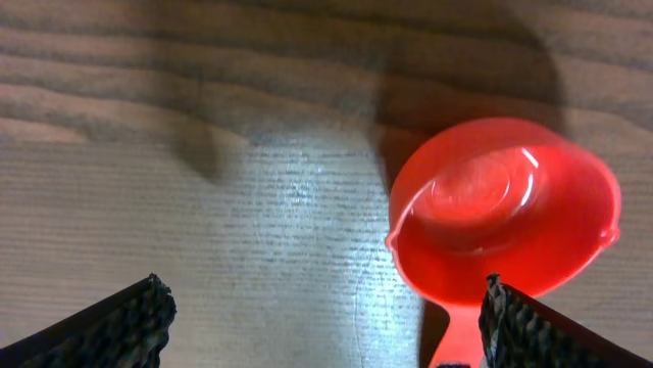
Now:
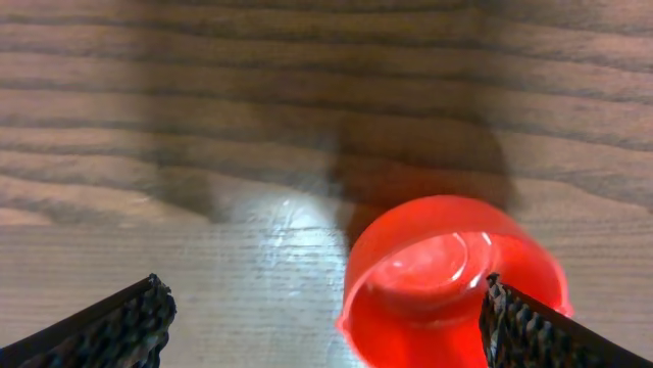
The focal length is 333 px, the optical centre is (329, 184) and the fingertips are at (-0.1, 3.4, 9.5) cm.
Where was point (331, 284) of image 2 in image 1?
[368, 213]
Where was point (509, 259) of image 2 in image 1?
[556, 186]
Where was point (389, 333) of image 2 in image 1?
[429, 259]
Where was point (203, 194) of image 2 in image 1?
[245, 114]
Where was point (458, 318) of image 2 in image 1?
[502, 245]
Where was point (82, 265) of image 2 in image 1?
[117, 186]
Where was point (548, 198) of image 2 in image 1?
[596, 131]
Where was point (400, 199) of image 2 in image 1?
[447, 124]
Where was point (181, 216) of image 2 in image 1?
[221, 137]
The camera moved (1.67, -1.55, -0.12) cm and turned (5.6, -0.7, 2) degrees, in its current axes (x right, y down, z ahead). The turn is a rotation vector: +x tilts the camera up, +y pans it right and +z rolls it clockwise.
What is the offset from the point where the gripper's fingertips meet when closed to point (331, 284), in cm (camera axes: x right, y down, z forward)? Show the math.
Match in image 1: (368, 213)
Lens distortion: small
With the camera's turn undone = (368, 213) rotated by (-5.6, 0.7, -2) degrees = (374, 245)
Disparity in x = 374 - 331 = 43 px
Pixels from centre = 374 - 329 = 45 px
Depth = (focal length · move right - pixels from centre · move ahead) / disparity = (333 · 1.67 - 45 · (-0.12)) / 43 = (556.11 - (-5.4)) / 43 = 561.51 / 43 = 13.1 cm
Right of the camera = (x - centre x) · depth / focal length = (331 - 329) · 13.1 / 333 = 0.1 cm
Down from the camera = (y - centre y) · depth / focal length = (284 - 184) · 13.1 / 333 = 3.9 cm
From the fingertips = (right, down, depth) - fingertips = (0.1, 3.9, 13.1) - (-0.1, 3.4, 9.5) = (0.2, 0.5, 3.6) cm
Is that point where the fingertips would close? no
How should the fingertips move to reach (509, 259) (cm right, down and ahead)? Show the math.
Match in image 1: (556, 186)
Lens distortion: small
With the camera's turn undone = (556, 186) rotated by (-5.6, 0.7, -2) degrees = (563, 211)
Disparity in x = 563 - 509 = 54 px
Pixels from centre = 563 - 329 = 234 px
Depth = (focal length · move right - pixels from centre · move ahead) / disparity = (333 · 1.67 - 234 · (-0.12)) / 54 = (556.11 - (-28.08)) / 54 = 584.19 / 54 = 10.8 cm
Right of the camera = (x - centre x) · depth / focal length = (509 - 329) · 10.8 / 333 = 5.8 cm
Down from the camera = (y - centre y) · depth / focal length = (259 - 184) · 10.8 / 333 = 2.4 cm
From the fingertips = (right, down, depth) - fingertips = (5.8, 2.4, 10.8) - (-0.1, 3.4, 9.5) = (5.9, -1.0, 1.3) cm
Is that point where the fingertips would close? no
